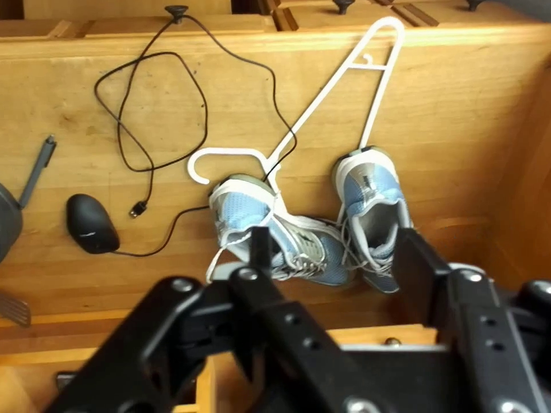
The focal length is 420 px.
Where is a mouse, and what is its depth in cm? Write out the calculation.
Position in the image: (91, 223)
Opposite edges: (75, 194), (102, 253)
Span in pixels = √((102 − 75)² + (253 − 194)²) = 65 px
True span ≈ 10.0 cm
Distance = focal length × true span / span in pixels = 420 × 10.0 / 65 = 64.6 cm
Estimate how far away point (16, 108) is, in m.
0.512
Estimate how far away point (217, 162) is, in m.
0.583
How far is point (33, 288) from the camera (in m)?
0.709
